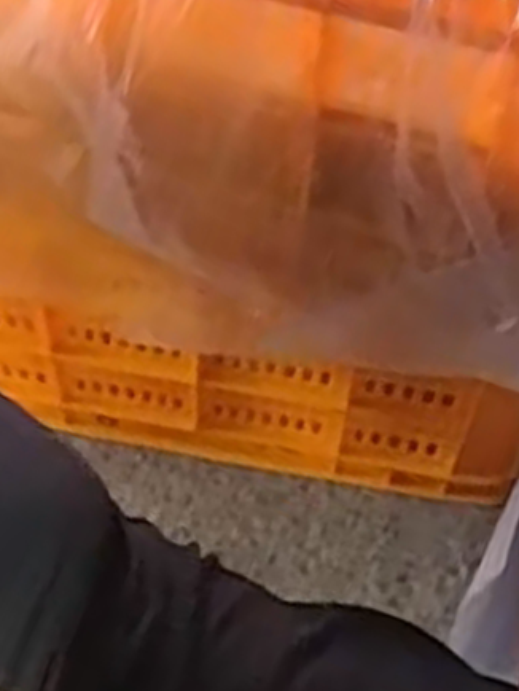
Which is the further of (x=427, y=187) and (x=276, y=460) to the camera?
(x=276, y=460)

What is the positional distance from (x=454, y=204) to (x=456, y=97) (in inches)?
2.32

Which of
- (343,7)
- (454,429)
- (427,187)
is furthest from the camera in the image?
(454,429)

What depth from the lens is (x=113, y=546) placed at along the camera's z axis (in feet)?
1.232

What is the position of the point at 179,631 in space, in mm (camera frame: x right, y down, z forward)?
(-25, 87, 375)

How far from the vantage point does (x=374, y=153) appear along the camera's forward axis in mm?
565

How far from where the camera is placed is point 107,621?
36.5cm

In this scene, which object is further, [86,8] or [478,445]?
[478,445]

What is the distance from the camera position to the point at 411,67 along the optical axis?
20.13 inches

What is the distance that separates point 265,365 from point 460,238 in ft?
0.871

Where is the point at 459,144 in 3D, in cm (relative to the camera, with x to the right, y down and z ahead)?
(9.0, -9.1, 54.0)

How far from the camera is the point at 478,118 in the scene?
519mm

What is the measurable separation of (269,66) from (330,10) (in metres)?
0.059

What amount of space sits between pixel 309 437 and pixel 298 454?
2.1cm

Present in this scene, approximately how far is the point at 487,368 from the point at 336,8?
21.3 cm

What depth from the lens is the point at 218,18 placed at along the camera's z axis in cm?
52.0

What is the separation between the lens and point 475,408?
835 mm

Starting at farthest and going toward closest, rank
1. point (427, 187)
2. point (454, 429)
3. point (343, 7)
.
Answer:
point (454, 429) → point (427, 187) → point (343, 7)

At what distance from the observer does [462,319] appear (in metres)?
0.603

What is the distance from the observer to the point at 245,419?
890 millimetres

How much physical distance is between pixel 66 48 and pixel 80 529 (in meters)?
0.235

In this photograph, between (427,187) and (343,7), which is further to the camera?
(427,187)

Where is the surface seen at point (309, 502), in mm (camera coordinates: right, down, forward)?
(37, 117, 913)
